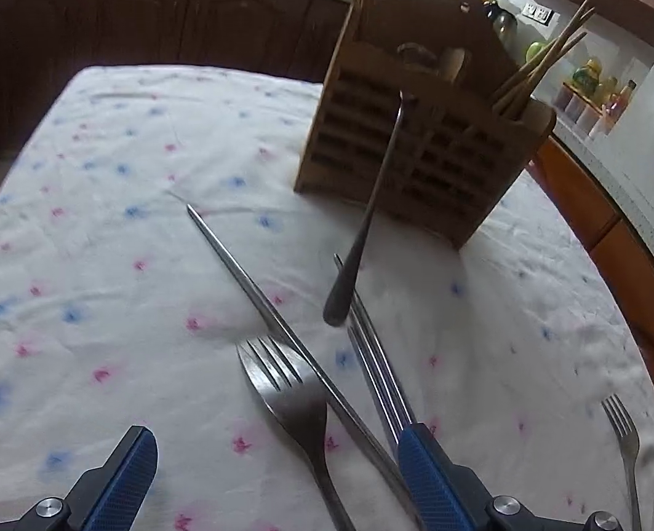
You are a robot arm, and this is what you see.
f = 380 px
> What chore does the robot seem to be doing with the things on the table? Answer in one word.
Sorting
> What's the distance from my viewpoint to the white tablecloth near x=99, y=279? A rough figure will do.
Roughly 149 millimetres.
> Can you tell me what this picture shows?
A gripper with blue pads reaches over a table with a speckled white cloth, where forks and metal chopsticks lie near a wooden utensil holder.
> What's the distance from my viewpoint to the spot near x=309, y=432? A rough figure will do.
Roughly 134 millimetres.
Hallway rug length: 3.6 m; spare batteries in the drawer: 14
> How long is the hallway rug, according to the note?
3.6 m
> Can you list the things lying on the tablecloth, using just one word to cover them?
Utensils
